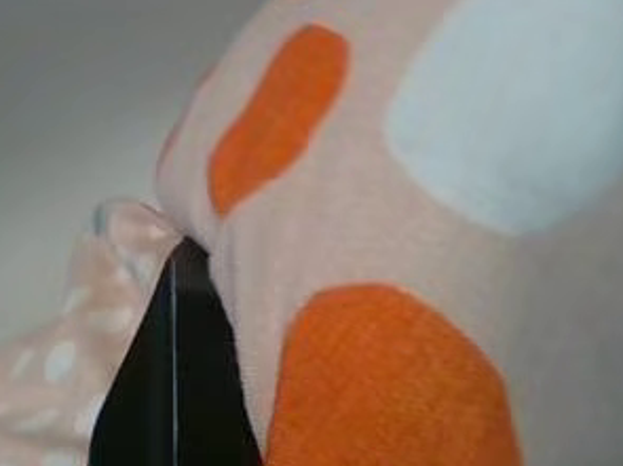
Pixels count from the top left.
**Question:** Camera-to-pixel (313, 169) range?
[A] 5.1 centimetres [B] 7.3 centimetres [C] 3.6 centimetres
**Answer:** [B]

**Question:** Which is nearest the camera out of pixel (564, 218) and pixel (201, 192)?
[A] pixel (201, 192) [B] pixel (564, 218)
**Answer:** [B]

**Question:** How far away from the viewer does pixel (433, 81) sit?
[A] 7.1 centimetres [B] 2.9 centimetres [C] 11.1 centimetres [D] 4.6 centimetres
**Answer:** [A]

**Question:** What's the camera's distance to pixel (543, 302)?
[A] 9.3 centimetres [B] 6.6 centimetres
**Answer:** [B]

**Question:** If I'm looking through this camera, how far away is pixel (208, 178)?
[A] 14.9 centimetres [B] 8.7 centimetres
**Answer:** [B]

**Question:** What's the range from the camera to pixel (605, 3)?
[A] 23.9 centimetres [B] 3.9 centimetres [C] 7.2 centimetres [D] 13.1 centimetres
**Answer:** [C]

